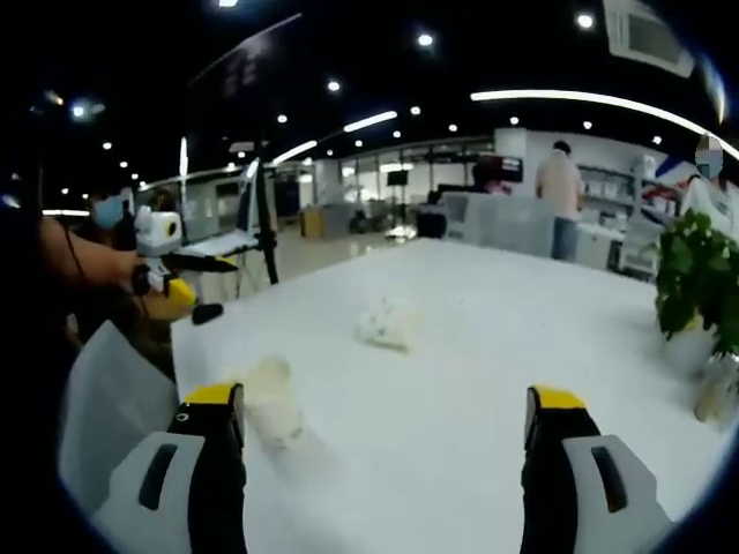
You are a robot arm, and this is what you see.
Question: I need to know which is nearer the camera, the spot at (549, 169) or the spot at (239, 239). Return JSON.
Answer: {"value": "spot at (239, 239)"}

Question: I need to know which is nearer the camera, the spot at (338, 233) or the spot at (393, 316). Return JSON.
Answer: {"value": "spot at (393, 316)"}

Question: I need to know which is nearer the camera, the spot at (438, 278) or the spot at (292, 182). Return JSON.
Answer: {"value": "spot at (438, 278)"}

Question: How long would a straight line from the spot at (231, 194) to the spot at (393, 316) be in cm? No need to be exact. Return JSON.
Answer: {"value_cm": 653}

